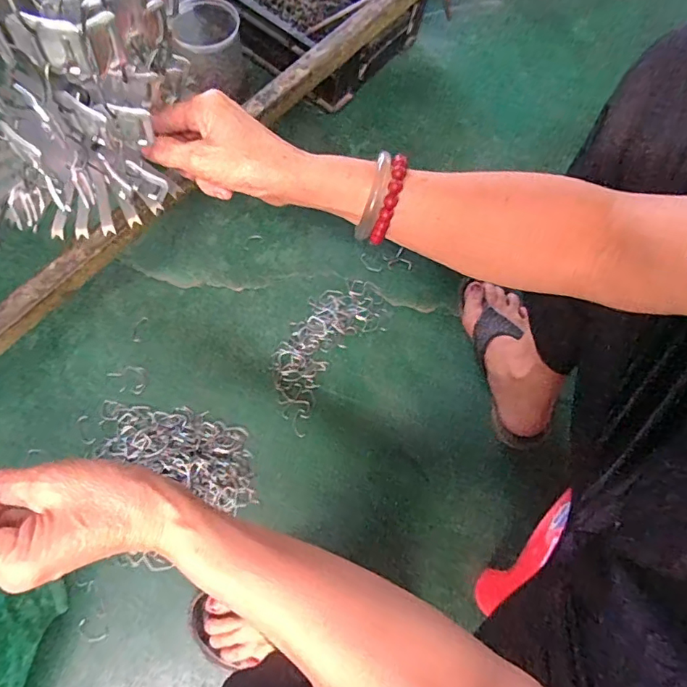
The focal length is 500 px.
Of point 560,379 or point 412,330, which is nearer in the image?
point 560,379

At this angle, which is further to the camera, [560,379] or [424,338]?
[424,338]

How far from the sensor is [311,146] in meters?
0.818

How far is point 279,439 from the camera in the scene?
0.658 m

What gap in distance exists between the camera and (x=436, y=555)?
63.0cm

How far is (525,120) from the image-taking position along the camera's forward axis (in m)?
0.862

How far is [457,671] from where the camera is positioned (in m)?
0.287

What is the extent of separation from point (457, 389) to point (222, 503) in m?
0.335

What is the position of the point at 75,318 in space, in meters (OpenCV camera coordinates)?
(-0.377, -0.036, 0.690)

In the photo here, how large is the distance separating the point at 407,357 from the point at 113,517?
0.487 meters

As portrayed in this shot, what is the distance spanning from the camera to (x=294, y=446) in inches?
25.91

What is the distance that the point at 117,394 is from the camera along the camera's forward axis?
25.92 inches

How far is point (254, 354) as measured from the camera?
2.259ft

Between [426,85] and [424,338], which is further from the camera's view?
[426,85]

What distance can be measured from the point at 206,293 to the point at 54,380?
0.231 metres

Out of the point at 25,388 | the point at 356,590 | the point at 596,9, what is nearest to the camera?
the point at 356,590

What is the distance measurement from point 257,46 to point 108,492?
30.80 inches

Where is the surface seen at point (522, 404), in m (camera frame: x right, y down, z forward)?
(0.208, 0.069, 0.609)

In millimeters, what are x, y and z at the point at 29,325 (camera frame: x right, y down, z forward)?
(-339, -20, 527)

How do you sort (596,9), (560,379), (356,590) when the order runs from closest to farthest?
(356,590) < (560,379) < (596,9)

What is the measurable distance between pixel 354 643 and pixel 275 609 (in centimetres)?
4.5

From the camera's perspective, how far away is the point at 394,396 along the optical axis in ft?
2.258

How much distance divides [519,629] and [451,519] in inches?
8.10
